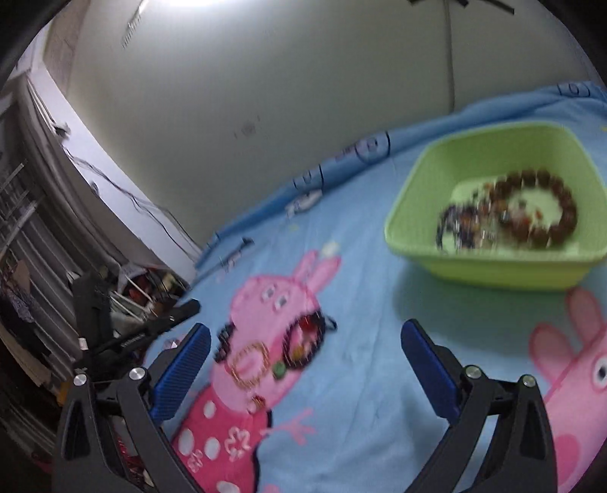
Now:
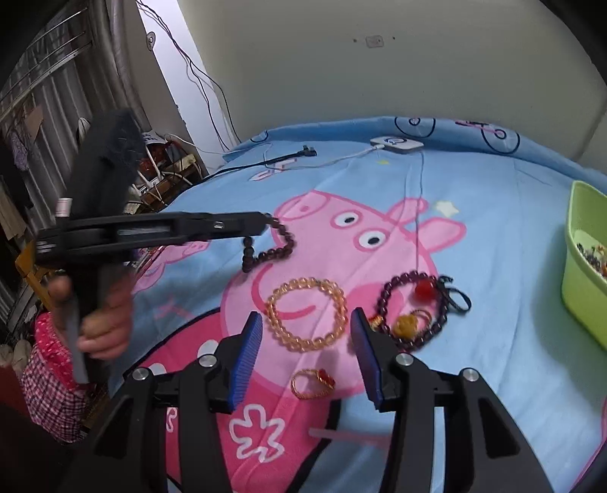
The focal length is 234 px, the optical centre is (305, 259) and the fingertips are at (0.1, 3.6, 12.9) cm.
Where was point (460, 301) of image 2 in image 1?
[328, 323]
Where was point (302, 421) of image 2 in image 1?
[255, 428]
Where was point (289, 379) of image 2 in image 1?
[246, 406]
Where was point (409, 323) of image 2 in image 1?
[296, 351]
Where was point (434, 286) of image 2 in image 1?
[313, 319]
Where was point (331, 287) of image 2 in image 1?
[260, 345]
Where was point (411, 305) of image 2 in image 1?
[302, 338]
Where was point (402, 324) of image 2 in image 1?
[293, 353]
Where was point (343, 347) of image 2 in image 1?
[268, 378]
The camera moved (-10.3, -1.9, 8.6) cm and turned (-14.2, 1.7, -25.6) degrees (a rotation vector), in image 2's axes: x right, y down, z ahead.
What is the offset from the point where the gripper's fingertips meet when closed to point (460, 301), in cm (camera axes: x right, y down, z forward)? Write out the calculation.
Same point in image 1: (328, 323)
Lens distortion: too large to triangulate
Depth ≈ 13.4 cm
Right of the camera ≈ 10.7 cm
Down from the camera ≈ 2.9 cm
Offset = (right, down, depth) − fingertips = (10.7, 2.9, 13.4) − (0.1, 3.6, 12.9) = (10.6, -0.7, 0.5) cm
Between the fingers? no
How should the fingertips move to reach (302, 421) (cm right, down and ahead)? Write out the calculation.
Same point in image 1: (255, 428)
Lens distortion: too large to triangulate
Depth ≈ 11.3 cm
Right of the camera ≈ -0.2 cm
Down from the camera ≈ 9.5 cm
Offset = (right, down, depth) − fingertips = (-0.2, 9.5, 11.3) − (0.1, 3.6, 12.9) = (-0.3, 5.9, -1.6) cm
Between the fingers? no
